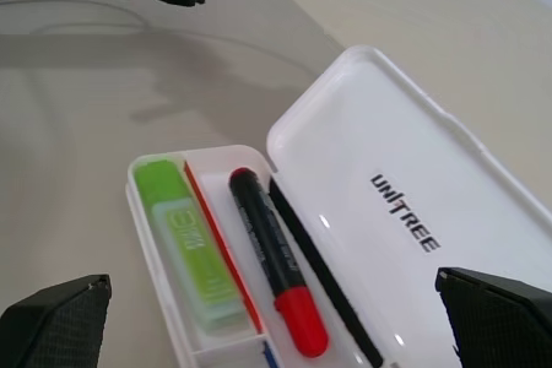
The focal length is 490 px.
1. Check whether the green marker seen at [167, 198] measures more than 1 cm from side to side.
yes
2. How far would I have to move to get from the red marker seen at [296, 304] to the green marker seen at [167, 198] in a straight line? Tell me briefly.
Around 9.5 cm.
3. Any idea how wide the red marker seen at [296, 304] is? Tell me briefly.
Roughly 1.8 cm.
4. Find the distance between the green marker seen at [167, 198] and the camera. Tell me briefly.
Around 27.4 cm.
